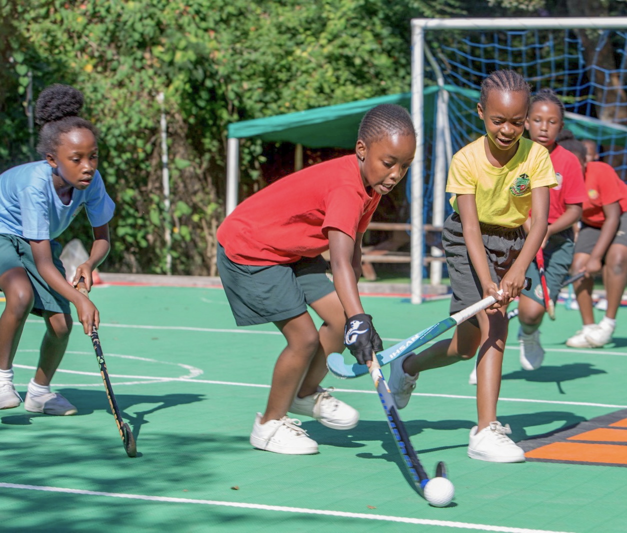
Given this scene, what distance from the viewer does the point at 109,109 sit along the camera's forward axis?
2763 centimetres

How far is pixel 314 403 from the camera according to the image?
8988mm

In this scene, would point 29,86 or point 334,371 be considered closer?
point 334,371

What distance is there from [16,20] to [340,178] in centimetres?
2021

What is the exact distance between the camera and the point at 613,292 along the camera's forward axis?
1567cm

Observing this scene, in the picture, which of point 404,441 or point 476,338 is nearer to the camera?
point 404,441

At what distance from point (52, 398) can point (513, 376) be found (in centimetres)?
396

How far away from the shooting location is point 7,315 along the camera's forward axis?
998 cm

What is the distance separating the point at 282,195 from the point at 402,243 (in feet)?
67.3

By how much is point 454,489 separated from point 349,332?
754mm

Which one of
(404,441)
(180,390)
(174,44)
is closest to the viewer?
(404,441)

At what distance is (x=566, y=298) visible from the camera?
21649mm

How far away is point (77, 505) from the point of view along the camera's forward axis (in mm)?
6949

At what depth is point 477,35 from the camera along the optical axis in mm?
30177

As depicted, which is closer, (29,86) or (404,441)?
(404,441)

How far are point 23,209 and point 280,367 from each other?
1854 mm

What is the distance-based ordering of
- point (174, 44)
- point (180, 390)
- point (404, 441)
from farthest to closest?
point (174, 44) > point (180, 390) > point (404, 441)

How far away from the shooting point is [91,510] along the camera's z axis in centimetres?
684

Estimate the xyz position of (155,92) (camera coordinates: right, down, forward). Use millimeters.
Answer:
(-2363, -2595, 28041)

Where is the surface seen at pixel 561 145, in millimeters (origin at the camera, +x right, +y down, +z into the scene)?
(1904, -928, 14428)

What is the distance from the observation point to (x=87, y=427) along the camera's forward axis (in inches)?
378

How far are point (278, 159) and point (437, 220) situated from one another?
5.74m

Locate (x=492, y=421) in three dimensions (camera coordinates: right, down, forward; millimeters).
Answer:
(803, 697, 8435)
